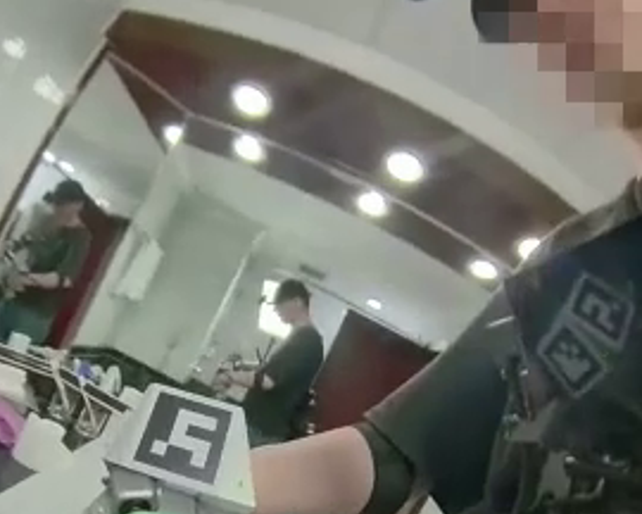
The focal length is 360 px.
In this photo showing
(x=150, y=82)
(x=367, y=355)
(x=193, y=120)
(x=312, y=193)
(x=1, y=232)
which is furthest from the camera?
(x=367, y=355)

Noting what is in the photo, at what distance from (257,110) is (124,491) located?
1.185m

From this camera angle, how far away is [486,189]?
1.102 metres

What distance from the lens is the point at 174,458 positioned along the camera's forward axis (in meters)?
0.176

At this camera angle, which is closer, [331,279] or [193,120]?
[193,120]

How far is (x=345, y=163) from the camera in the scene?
1259 millimetres

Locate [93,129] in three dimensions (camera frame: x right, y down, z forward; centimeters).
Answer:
(-73.5, -48.5, 109.0)

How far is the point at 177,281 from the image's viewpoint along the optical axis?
2.370m

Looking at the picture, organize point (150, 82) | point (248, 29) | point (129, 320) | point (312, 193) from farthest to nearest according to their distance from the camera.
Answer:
point (129, 320) > point (312, 193) > point (150, 82) > point (248, 29)

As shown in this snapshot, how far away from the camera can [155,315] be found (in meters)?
2.259

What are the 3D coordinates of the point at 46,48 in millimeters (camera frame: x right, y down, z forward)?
(-669, -625, 767)

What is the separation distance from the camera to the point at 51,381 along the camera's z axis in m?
0.859

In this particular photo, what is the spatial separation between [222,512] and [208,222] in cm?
250.6

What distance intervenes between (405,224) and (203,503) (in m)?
1.354

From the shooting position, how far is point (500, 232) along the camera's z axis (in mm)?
1223

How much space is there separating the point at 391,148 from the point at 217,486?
42.62 inches

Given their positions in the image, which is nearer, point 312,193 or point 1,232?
point 1,232

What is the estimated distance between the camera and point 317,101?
1.062 metres

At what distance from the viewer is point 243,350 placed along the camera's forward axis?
2478 mm

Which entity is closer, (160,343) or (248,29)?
(248,29)

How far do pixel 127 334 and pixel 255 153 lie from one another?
1.569m

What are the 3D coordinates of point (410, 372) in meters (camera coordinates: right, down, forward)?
(0.655, 0.777, 2.576)

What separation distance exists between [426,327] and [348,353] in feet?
2.066
